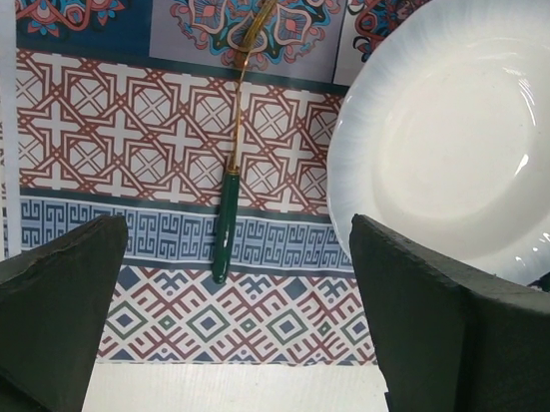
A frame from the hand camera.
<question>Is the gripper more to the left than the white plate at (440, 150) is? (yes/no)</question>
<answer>yes</answer>
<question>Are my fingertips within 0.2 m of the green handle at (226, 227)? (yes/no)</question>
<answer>yes</answer>
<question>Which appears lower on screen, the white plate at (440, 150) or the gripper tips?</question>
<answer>the gripper tips</answer>
